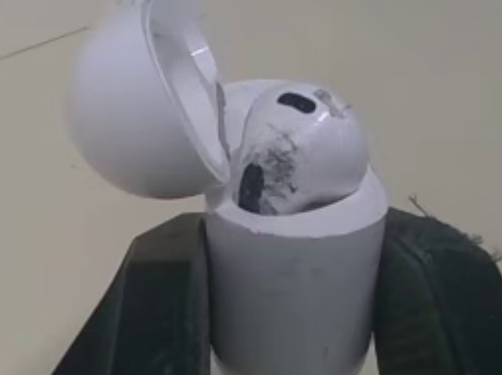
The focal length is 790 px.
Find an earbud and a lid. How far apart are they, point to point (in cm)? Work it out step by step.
Earbud: pixel (298, 161), depth ≈ 8.1 cm
Lid: pixel (143, 104), depth ≈ 7.7 cm
Gap across the image ≈ 1.6 cm
Depth gap = 8.1 − 7.7 = 0.4 cm
Straight-line distance = √(gap across the image² + depth gap²) = √(1.6² + 0.4²) = 1.6 cm
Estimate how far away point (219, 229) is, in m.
0.082
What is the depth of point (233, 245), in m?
0.081
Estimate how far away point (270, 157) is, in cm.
8.1
